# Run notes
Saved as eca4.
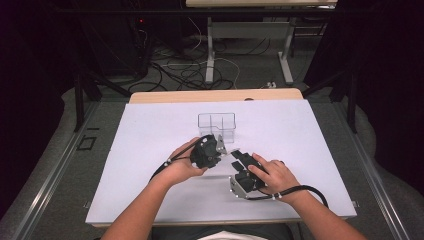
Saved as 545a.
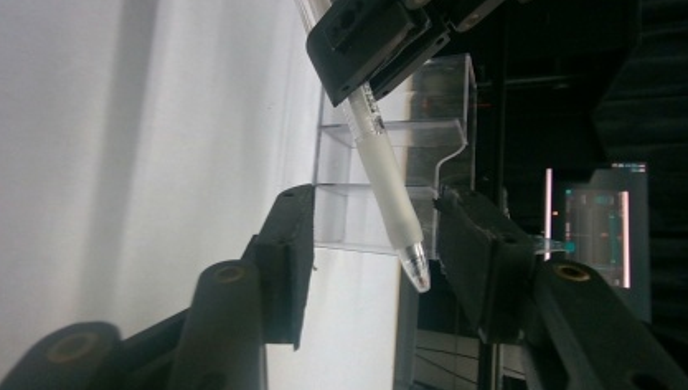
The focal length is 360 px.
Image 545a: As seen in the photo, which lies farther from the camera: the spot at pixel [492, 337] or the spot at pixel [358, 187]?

the spot at pixel [358, 187]

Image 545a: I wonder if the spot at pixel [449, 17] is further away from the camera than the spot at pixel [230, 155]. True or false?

false

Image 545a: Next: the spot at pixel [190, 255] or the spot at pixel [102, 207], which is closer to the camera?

the spot at pixel [102, 207]

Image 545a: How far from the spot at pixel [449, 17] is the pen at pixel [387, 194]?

3 in

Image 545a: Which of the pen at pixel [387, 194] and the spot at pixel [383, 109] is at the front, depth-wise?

the pen at pixel [387, 194]

